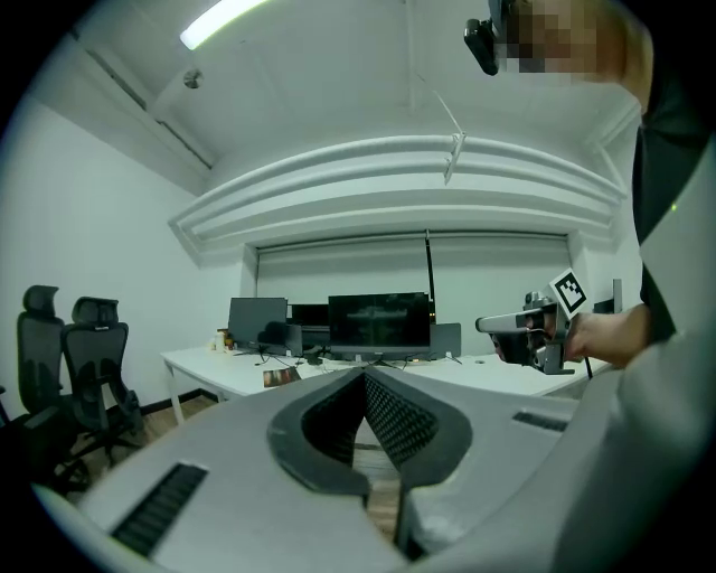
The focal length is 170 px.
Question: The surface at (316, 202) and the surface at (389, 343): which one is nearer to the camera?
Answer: Comparing how far the surface at (316, 202) and the surface at (389, 343) are from the camera, the nearer is the surface at (389, 343).

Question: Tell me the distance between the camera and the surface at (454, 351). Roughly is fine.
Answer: The surface at (454, 351) lies at roughly 1.02 metres from the camera.

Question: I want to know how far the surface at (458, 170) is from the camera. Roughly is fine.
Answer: The surface at (458, 170) is at a depth of 0.93 metres.

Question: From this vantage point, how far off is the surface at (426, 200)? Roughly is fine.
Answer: The range from the camera to the surface at (426, 200) is 1.26 metres.

